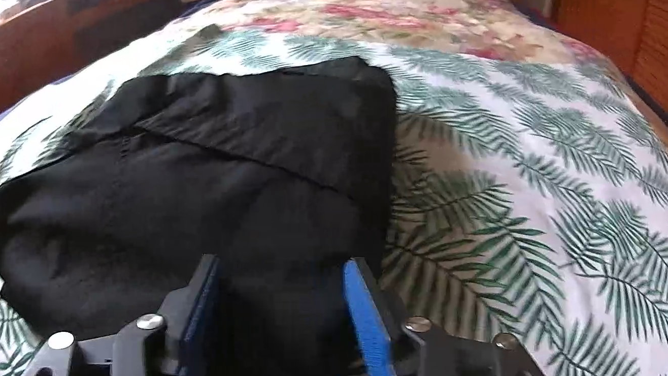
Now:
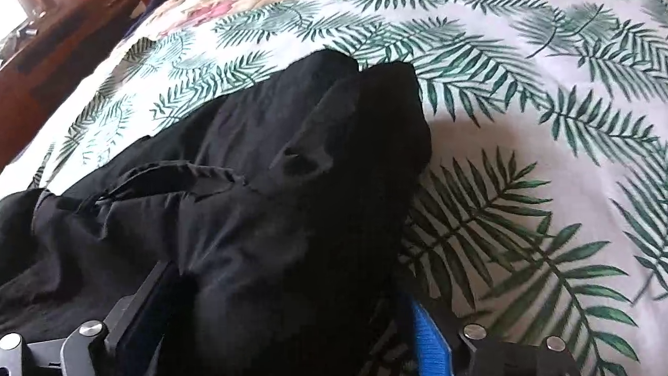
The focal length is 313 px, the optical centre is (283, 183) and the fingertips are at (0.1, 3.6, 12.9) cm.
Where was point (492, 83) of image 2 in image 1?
[488, 139]
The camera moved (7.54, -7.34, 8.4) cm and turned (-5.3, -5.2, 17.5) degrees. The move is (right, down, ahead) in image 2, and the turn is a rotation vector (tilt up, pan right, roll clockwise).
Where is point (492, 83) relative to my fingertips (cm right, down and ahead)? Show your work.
Same point in image 1: (488, 139)
Lens distortion: too large to triangulate
Depth by eye ≈ 17.7 cm
Right of the camera ≈ 14.8 cm
Down from the camera ≈ -7.0 cm
From the fingertips = (right, down, depth) − fingertips = (14.8, -7.0, 17.7) − (0.1, 3.6, 12.9) = (14.7, -10.6, 4.8) cm
Between the fingers? no
